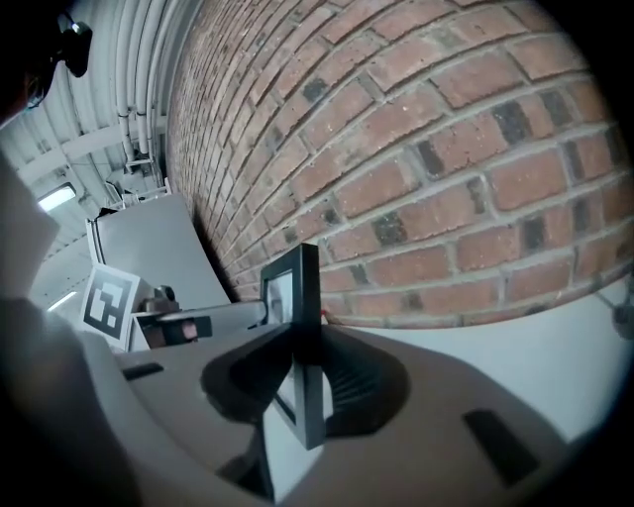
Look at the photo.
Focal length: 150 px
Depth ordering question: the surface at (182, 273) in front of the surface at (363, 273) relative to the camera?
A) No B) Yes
A
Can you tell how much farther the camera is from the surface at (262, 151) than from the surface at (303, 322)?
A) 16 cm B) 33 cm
A
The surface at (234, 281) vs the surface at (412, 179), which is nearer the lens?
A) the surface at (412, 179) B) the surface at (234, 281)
A
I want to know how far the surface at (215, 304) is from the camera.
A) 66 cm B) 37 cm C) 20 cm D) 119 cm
A
